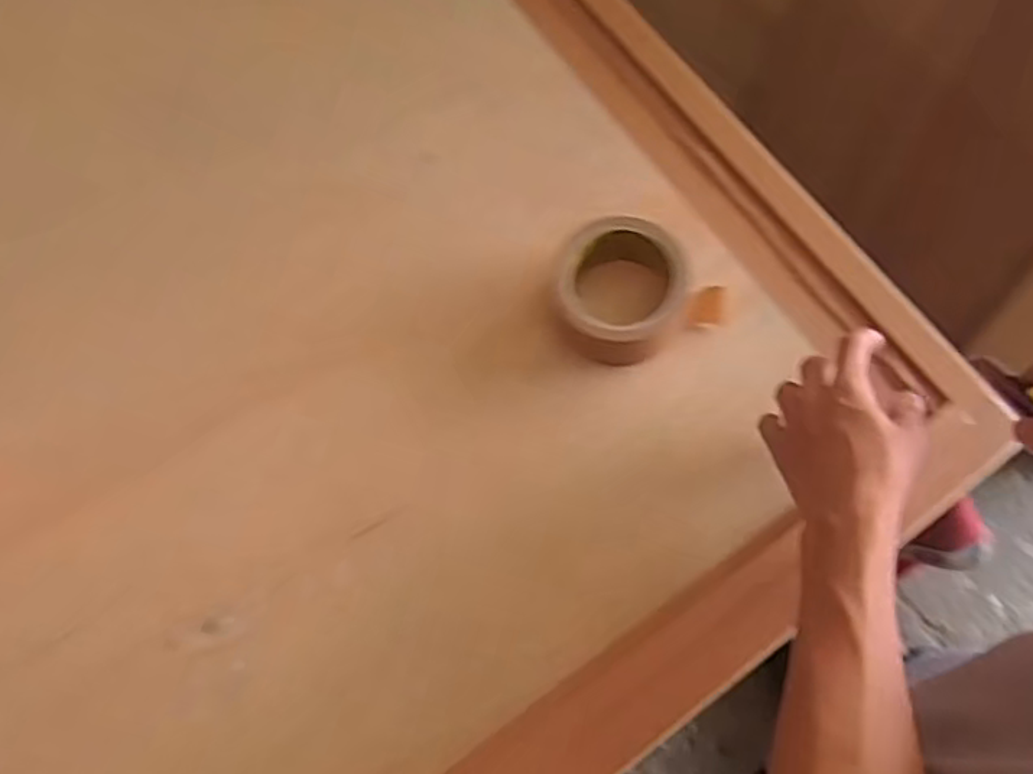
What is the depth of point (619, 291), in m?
0.593
